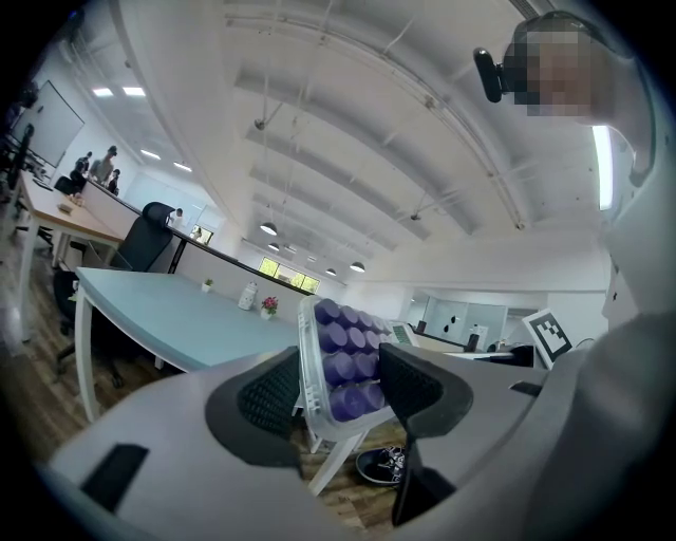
depth reading for the spot at pixel (465, 314): 4.1m
the spot at pixel (274, 132) observed depth: 2.6m
farther one between the spot at pixel (224, 217) and the purple keys near (343, 365): the spot at pixel (224, 217)
